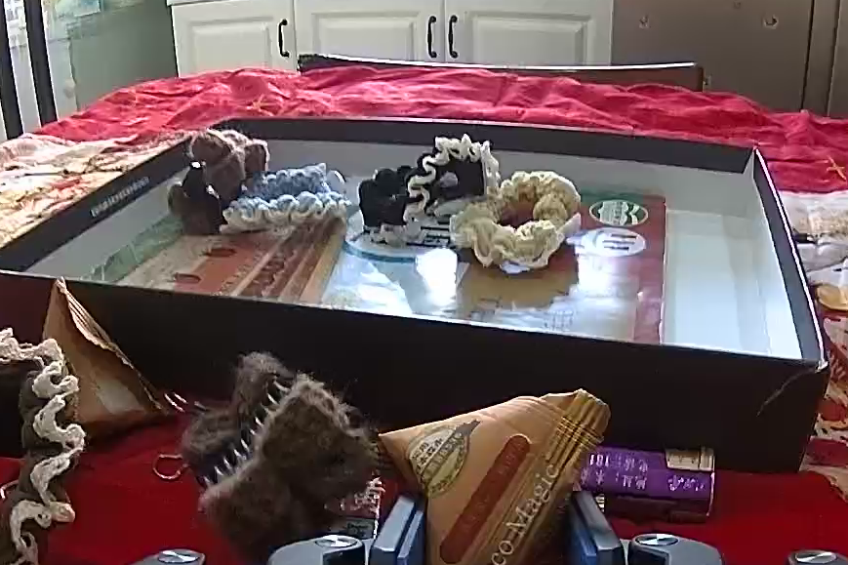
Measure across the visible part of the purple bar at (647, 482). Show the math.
Physical size ≈ 1.9 cm
Edges: (645, 519), (650, 450)
Apparent size = √((650 - 645)² + (519 - 450)²) = 69 px
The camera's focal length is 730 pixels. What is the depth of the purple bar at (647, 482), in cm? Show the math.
Depth = focal length × physical size / apparent size = 730 × 1.9 / 69 = 20.1 cm
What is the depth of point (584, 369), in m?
0.198
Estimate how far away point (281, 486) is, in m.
0.136
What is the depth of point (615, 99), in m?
0.579
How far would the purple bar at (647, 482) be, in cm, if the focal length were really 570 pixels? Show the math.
Depth = focal length × physical size / apparent size = 570 × 1.9 / 69 = 15.7 cm
